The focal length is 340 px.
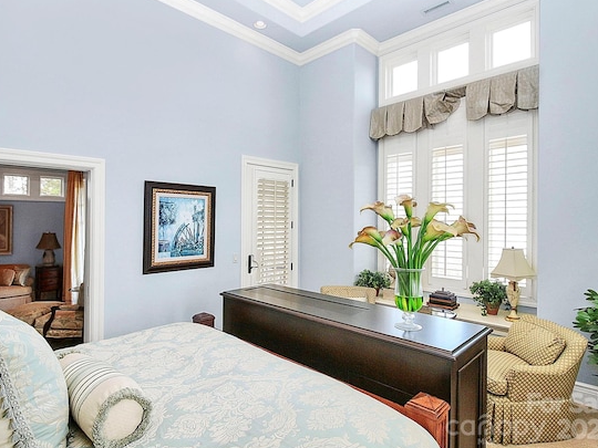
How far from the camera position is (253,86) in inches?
165

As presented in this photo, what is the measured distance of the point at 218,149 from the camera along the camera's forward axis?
3850mm

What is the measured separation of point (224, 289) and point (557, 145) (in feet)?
11.4

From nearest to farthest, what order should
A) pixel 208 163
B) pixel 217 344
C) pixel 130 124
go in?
pixel 217 344 < pixel 130 124 < pixel 208 163

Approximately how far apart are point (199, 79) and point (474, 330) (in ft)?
11.3

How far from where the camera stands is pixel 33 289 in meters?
6.02

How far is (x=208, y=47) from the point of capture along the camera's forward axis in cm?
375

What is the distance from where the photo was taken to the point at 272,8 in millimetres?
3845

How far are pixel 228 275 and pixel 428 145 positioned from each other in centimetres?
279

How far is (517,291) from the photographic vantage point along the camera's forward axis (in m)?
3.31

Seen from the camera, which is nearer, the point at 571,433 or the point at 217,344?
the point at 217,344

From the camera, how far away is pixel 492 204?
363 cm

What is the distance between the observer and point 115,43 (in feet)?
10.0

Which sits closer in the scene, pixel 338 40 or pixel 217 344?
pixel 217 344

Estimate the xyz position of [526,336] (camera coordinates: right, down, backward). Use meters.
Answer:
(1.74, 0.86, -2.70)

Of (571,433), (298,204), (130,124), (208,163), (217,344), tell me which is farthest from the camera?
(298,204)

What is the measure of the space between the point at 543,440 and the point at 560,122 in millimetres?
2450

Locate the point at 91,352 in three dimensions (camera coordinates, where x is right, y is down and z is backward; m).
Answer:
(-1.07, 0.66, -1.73)

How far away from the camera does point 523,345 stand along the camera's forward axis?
270cm

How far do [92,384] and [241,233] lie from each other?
297 centimetres

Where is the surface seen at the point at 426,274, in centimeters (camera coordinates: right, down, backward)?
(149, 60, -410)

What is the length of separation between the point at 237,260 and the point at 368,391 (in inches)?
102

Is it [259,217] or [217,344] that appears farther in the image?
[259,217]
